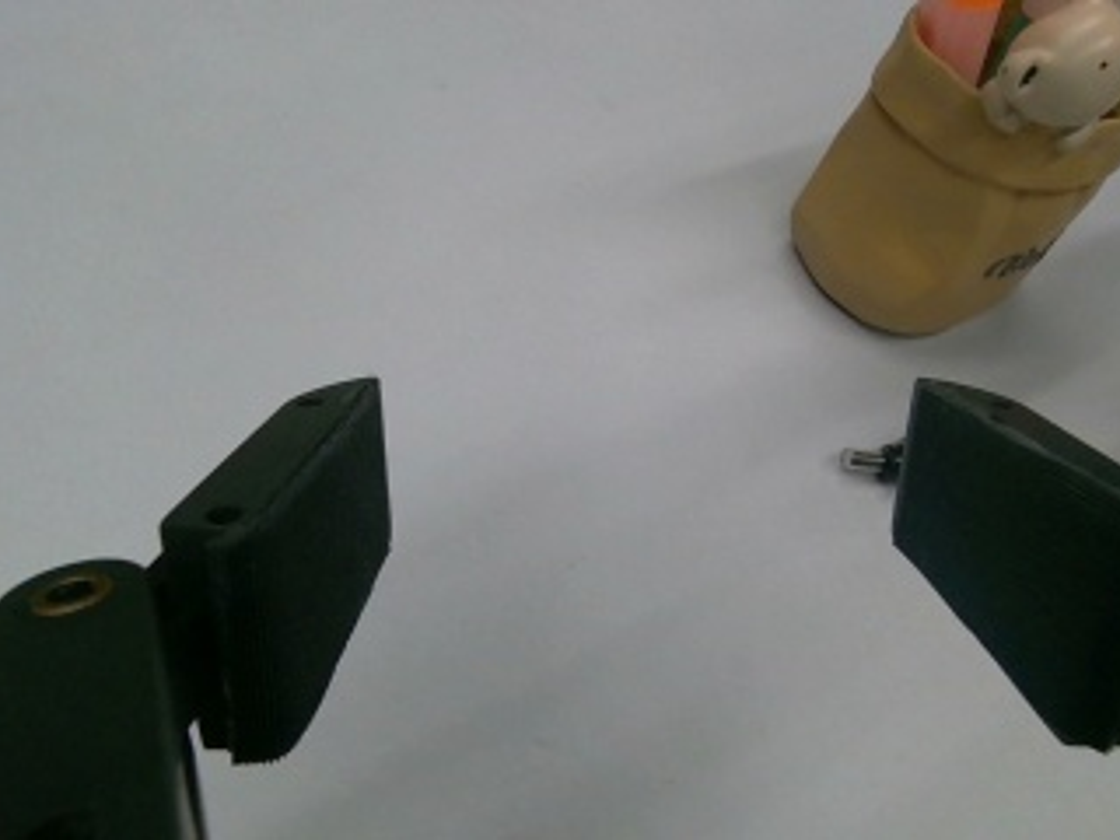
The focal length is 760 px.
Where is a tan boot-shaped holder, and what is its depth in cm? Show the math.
Position in the image: (943, 201)
Edges: (871, 83), (1062, 226)
Apparent span = √((1062 - 871)² + (226 - 83)²) = 239 px
Actual span ≈ 6.7 cm
Depth = focal length · actual span / apparent span = 760 · 6.7 / 239 = 21.3 cm
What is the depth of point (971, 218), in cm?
20.3
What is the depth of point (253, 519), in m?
0.070
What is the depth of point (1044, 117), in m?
0.173
